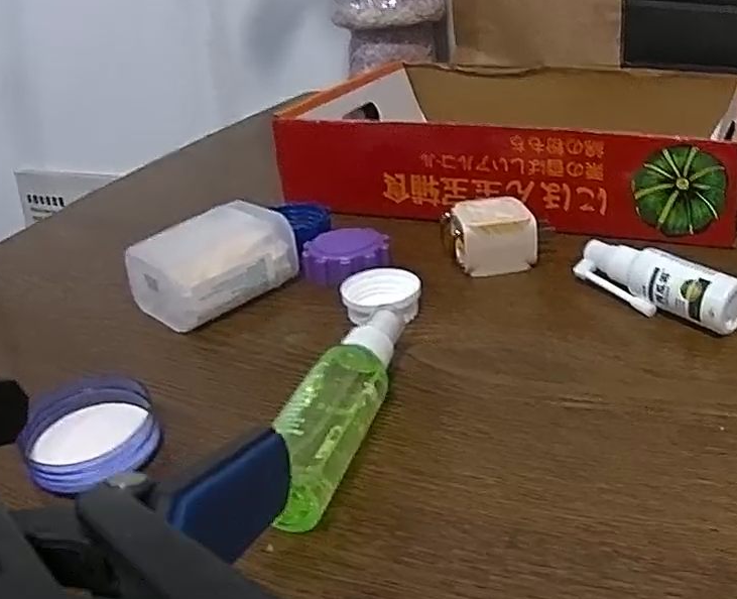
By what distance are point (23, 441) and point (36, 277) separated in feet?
0.729

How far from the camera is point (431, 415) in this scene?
32.2cm

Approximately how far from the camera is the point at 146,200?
0.640 meters

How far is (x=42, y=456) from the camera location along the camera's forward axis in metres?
0.318

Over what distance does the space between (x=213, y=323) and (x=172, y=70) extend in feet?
2.747

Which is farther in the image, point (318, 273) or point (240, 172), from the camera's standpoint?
point (240, 172)

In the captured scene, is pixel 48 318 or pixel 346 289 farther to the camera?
pixel 48 318

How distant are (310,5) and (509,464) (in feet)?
2.753

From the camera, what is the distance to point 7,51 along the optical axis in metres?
1.323

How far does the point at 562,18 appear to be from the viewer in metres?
0.747

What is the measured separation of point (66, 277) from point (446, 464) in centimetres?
33.8

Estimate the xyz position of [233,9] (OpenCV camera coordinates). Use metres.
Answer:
(-0.213, -0.416, 1.036)

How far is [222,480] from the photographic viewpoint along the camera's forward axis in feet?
0.369

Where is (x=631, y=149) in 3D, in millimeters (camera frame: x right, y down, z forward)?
(157, -91, 428)

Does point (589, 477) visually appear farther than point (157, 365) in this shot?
No

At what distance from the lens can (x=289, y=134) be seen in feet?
1.761

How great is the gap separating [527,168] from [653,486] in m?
0.256

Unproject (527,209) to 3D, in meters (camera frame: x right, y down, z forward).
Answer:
(0.093, -0.053, 0.434)

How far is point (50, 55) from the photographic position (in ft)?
4.147

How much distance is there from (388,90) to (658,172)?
322mm

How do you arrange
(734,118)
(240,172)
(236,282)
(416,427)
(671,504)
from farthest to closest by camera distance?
1. (240,172)
2. (734,118)
3. (236,282)
4. (416,427)
5. (671,504)

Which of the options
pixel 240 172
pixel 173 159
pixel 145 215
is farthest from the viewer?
pixel 173 159

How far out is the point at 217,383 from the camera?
1.198 feet
